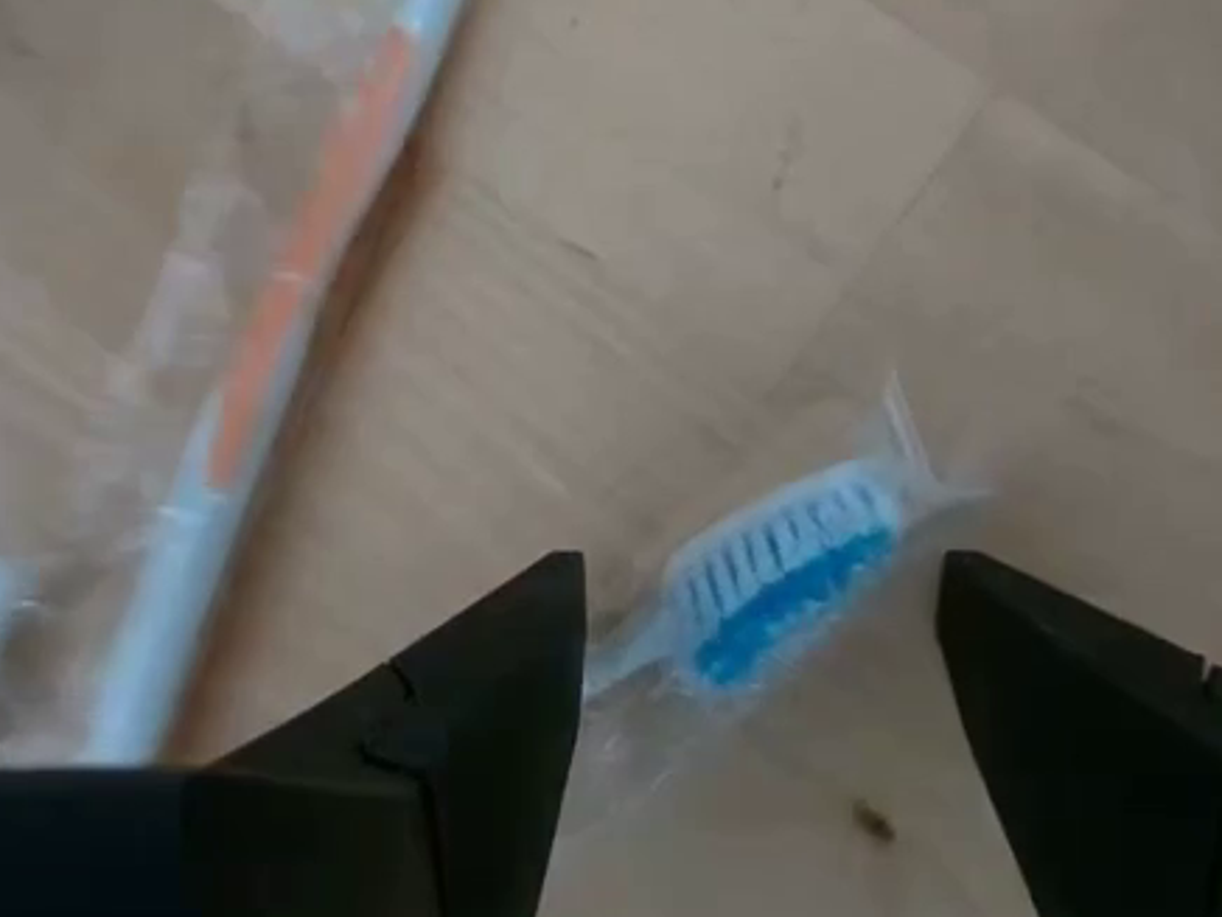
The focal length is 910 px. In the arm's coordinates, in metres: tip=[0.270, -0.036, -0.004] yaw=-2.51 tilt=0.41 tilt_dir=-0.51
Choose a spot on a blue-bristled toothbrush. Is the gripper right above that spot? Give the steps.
Blue-bristled toothbrush: pixel (763, 576)
Where the gripper would land: (764, 584)
Offset right in the image ≈ 0.001 m
Offset up in the image ≈ 0.001 m
Image right, in the arm's axes = (cos(yaw), sin(yaw)) = (cos(-2.51), sin(-2.51)) = (-0.807, -0.590)
Image up, in the arm's axes = (-sin(yaw), cos(yaw)) = (0.590, -0.807)
Move = offset right × image right + offset up × image up = 0.001 × (-0.807, -0.590) + 0.001 × (0.590, -0.807) = (0.000, -0.001) m
Target = tip + move = (0.270, -0.036) + (0.000, -0.001) = (0.270, -0.037) m
Length of the move = √(0.000² + (-0.001)²) = 0.001 m
Lined up (within 0.02 m)? 0.001 < 0.02, so yes
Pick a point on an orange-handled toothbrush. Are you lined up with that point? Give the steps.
Orange-handled toothbrush: pixel (295, 256)
Where the gripper would land: (764, 584)
Offset right in the image ≈ -0.063 m
Offset up in the image ≈ 0.041 m
Image right, in the arm's axes = (cos(yaw), sin(yaw)) = (cos(-2.51), sin(-2.51)) = (-0.807, -0.590)
Image up, in the arm's axes = (-sin(yaw), cos(yaw)) = (0.590, -0.807)
Move = offset right × image right + offset up × image up = -0.063 × (-0.807, -0.590) + 0.041 × (0.590, -0.807) = (0.075, 0.004) m
Target = tip + move = (0.270, -0.036) + (0.075, 0.004) = (0.345, -0.032) m
Length of the move = √(0.075² + 0.004²) = 0.075 m
Lined up (within 0.02 m)? 0.075 ≥ 0.02, so no
